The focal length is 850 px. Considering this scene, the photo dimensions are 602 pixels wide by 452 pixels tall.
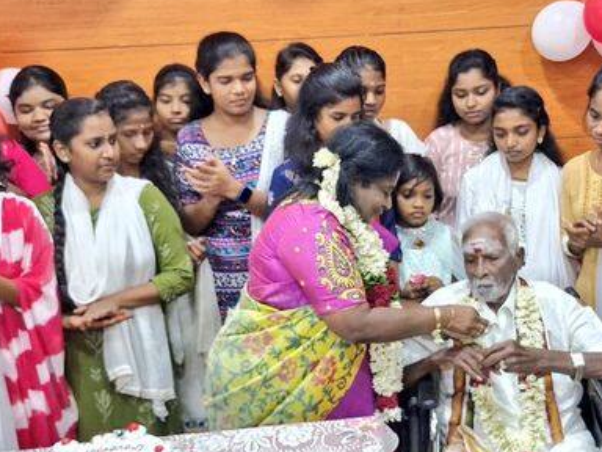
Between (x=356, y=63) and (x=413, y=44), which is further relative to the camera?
(x=413, y=44)

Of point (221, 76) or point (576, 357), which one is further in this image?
point (221, 76)

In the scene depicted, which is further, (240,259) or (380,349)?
(240,259)

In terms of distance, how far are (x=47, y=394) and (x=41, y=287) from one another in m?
0.36

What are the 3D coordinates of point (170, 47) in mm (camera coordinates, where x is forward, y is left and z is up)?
(4346, 630, 872)

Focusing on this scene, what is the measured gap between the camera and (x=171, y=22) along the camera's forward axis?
431cm

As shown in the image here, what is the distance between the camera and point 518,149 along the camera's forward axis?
336cm

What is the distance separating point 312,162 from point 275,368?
2.36 feet

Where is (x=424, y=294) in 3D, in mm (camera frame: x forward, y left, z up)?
(3076, -450, -249)

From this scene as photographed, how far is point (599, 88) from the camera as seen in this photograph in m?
3.19

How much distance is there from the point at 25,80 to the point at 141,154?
1.93 feet

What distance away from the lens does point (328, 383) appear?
8.45 ft

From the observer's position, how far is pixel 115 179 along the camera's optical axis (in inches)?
129

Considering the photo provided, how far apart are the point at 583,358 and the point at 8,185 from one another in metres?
2.18

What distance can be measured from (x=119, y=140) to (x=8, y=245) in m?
0.76

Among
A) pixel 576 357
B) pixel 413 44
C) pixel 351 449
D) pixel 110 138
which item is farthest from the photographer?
pixel 413 44

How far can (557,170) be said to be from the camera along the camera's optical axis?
3458mm

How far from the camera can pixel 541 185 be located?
3.38 m

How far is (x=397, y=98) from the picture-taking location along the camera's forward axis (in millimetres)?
4376

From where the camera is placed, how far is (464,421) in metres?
2.73

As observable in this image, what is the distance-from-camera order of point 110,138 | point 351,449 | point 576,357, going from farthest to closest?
point 110,138 → point 576,357 → point 351,449

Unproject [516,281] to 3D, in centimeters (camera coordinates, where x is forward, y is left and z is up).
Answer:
(278, -72, -19)

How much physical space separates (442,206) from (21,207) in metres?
1.69
